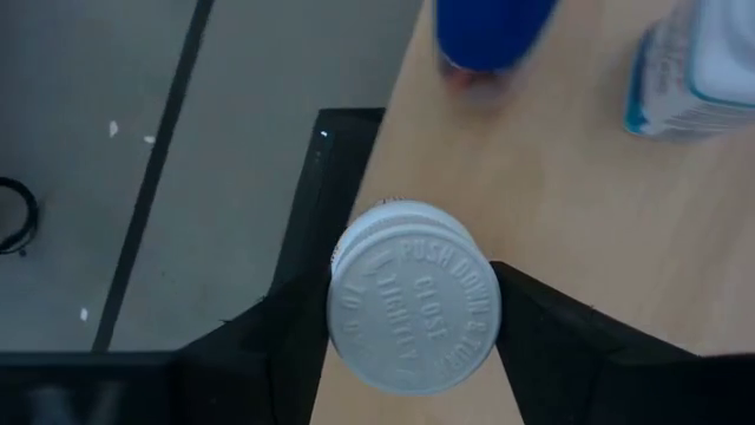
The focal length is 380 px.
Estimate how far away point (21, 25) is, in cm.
146.0
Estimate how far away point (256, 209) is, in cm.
126.9
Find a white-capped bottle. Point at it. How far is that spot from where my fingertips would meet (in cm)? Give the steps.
Where the fingertips would meet: at (415, 282), depth ≈ 11.0 cm
White-capped bottle: at (412, 313), depth ≈ 9.4 cm
Forward = object depth - fingertip depth = 9.4 - 11.0 = -1.6 cm
Right of the fingertips ≈ -0.2 cm
Down from the fingertips ≈ 0.5 cm
Straight-line distance = √(forward² + right² + down²) = √((-1.6)² + (-0.2)² + 0.5²) = 1.7 cm
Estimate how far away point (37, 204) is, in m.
1.453
